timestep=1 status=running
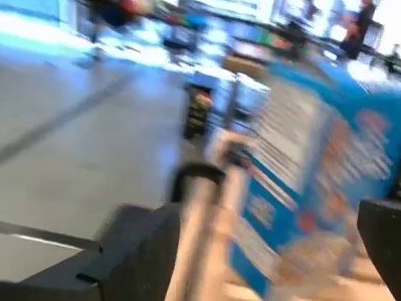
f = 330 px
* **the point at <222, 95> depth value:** 2.6 m
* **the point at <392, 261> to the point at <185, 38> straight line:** 4.0 m
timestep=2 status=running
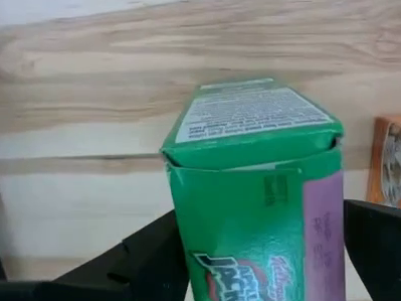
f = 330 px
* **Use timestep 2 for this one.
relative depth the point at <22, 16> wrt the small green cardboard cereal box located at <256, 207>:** 0.1 m
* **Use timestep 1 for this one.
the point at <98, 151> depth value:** 2.4 m
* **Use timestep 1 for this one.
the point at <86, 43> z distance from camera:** 4.2 m
